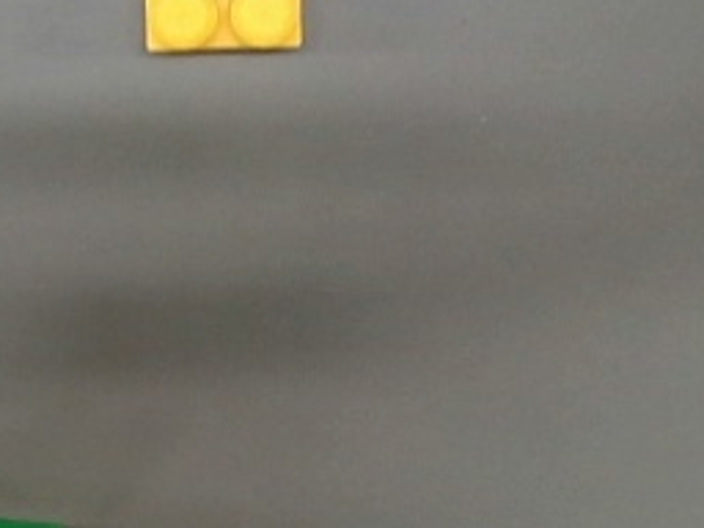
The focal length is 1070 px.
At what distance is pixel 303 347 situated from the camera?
505 millimetres

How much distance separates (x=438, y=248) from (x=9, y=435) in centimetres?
21.9

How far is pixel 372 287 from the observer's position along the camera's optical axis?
0.501 metres

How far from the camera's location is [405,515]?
0.541 meters

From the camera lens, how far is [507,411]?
53.1cm

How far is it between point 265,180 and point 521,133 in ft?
0.382

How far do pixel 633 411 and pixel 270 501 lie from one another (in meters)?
0.180

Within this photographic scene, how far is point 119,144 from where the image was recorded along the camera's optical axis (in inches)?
18.16

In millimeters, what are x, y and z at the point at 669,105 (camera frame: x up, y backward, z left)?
(72, -494, -141)

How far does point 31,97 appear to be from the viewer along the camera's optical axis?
44.9 cm

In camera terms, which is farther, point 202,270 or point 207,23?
point 202,270

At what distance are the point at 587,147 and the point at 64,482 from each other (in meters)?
0.290

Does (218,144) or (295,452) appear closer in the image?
(218,144)

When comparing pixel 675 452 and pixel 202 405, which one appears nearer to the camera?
pixel 202 405

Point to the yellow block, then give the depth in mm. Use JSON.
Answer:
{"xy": [224, 12], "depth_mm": 415}

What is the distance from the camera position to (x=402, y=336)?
1.675ft

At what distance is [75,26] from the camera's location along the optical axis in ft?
1.449

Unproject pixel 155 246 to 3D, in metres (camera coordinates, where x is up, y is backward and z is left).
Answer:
(0.008, -0.479, 0.090)
